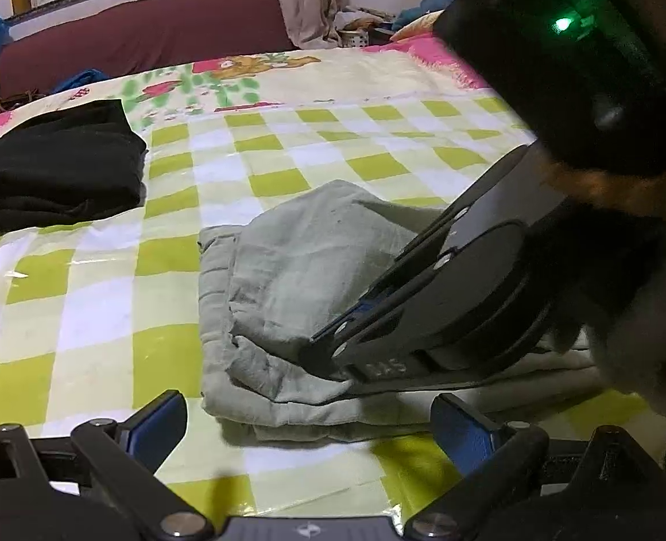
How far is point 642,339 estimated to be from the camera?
10.7cm

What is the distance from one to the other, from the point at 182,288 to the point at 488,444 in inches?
9.04

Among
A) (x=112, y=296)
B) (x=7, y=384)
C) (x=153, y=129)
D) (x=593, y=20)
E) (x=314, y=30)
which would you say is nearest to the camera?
(x=593, y=20)

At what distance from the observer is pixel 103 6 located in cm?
171.1

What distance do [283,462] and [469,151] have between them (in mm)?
450

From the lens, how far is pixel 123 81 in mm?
1002

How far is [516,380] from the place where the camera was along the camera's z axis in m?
0.206

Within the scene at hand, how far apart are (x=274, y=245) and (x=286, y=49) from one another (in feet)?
6.767

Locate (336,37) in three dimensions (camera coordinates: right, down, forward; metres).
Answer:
(0.033, -1.227, 2.021)

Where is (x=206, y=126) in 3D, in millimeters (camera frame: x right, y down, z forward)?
(-181, -212, 584)

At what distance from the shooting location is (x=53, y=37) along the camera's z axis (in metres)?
1.605

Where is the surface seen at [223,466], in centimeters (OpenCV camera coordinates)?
(-4.9, 8.7, 17.4)

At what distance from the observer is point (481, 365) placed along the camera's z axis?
104 millimetres

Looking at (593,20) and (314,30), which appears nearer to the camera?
(593,20)

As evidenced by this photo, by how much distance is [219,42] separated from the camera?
6.206 feet

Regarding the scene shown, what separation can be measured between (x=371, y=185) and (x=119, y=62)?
77.31 inches

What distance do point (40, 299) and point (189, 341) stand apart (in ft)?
0.444

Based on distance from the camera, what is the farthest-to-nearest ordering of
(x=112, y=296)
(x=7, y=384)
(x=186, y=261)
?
(x=186, y=261), (x=112, y=296), (x=7, y=384)

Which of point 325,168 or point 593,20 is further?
point 325,168

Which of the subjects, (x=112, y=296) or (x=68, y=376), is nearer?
(x=68, y=376)

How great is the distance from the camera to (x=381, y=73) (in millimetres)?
837

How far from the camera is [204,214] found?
0.379m

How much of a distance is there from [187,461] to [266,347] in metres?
0.066
